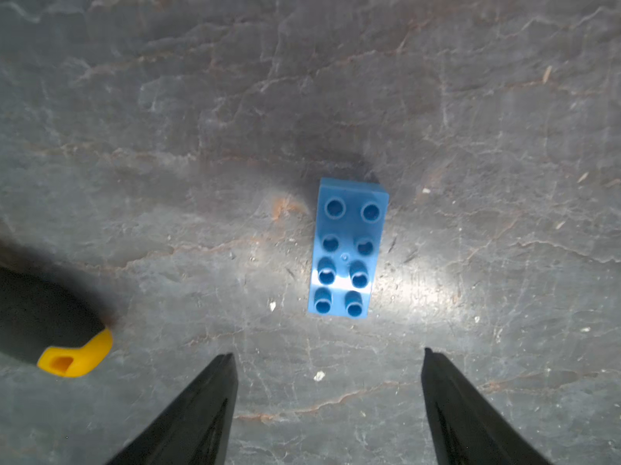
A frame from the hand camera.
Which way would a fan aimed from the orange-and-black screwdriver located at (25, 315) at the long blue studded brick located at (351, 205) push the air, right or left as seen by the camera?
Right.

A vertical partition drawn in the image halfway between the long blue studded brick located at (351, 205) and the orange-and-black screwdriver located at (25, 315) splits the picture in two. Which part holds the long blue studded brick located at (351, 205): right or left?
Right.

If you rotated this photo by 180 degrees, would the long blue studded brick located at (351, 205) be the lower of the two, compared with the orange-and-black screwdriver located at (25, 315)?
Yes.

